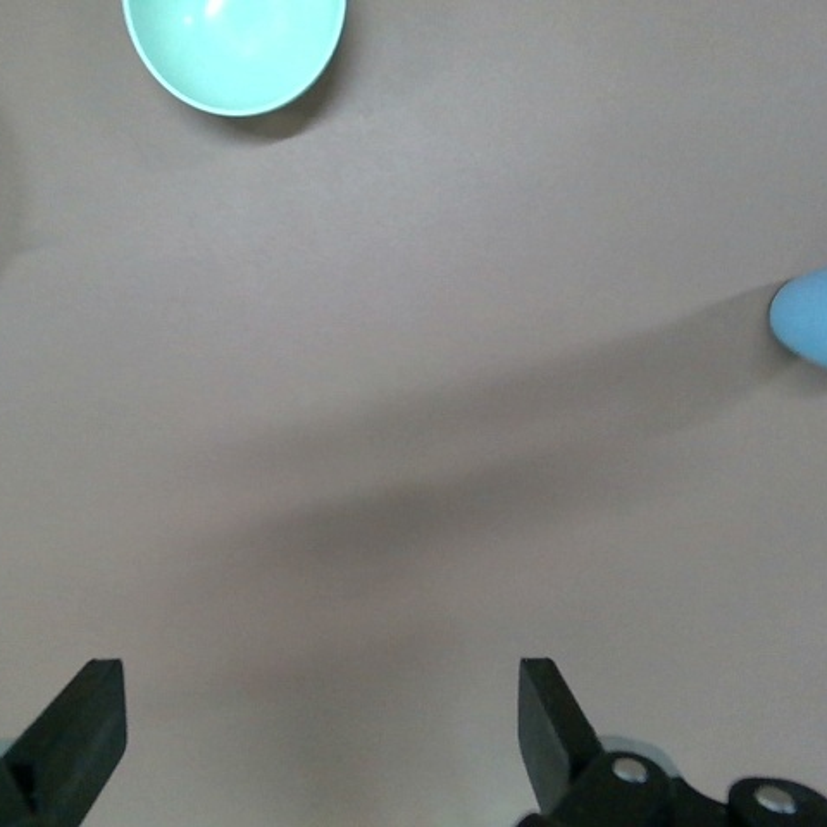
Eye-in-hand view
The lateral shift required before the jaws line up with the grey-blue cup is 29.6cm right.
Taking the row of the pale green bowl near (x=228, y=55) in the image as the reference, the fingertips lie below it.
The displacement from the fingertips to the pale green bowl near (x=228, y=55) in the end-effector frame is 8.1cm left, 27.8cm up and 29.9cm forward.
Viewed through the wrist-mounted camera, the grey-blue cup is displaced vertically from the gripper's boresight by 11.0cm up.
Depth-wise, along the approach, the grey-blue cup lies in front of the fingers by 26.9cm.
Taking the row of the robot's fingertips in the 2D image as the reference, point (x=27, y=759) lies below it.
